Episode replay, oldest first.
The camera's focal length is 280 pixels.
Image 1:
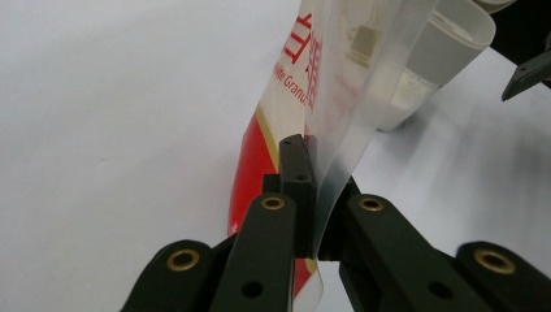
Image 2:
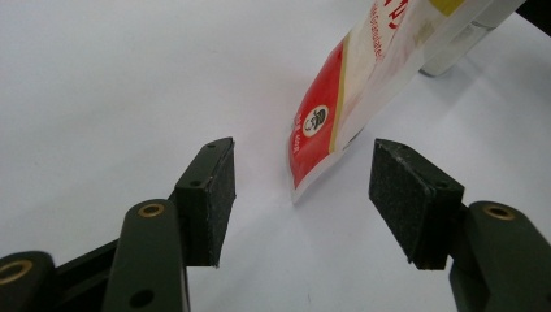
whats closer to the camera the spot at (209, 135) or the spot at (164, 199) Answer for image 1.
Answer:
spot at (164, 199)
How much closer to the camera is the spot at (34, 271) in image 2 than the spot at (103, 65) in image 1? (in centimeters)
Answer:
15.9
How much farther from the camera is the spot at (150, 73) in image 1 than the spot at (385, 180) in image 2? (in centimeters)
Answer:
12.6
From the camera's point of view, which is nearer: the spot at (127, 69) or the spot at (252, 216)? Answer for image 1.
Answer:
spot at (252, 216)
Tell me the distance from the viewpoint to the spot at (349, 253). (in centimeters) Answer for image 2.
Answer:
18.5
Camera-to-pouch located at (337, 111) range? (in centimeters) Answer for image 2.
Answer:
15.7
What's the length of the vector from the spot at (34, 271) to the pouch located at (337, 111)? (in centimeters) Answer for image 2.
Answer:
13.9
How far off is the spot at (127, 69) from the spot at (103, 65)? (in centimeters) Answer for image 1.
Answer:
1.7
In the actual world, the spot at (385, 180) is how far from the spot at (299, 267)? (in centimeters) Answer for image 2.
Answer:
9.8
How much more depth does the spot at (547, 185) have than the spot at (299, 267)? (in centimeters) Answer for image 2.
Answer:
11.0
